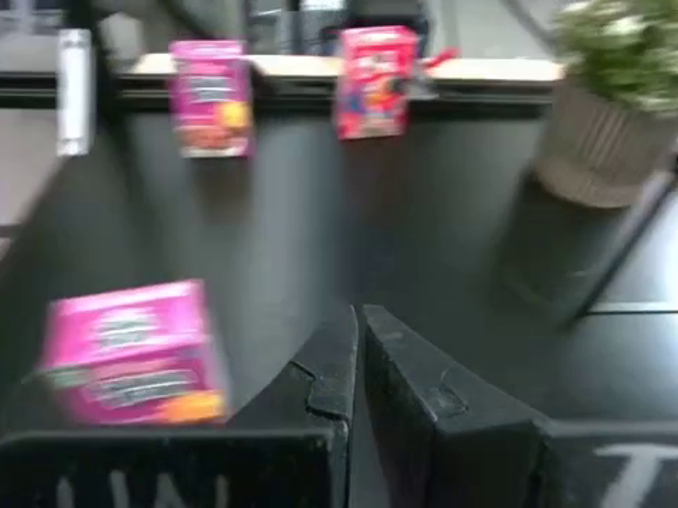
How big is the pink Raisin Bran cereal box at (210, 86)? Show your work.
Real size ~ 12.2 cm
Opposite edges: (209, 42), (212, 156)
Size in the image = sqrt((212 - 209)**2 + (156 - 42)**2) = 114 px
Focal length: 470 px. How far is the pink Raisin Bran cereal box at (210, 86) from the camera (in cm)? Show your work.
Depth = focal length * real size / size in the image = 470 * 12.2 / 114 = 50.3 cm
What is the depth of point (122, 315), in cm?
23.1
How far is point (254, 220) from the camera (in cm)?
46.8
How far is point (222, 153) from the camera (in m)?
0.536
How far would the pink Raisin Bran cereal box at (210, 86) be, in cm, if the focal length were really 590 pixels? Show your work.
Depth = focal length * real size / size in the image = 590 * 12.2 / 114 = 63.1 cm
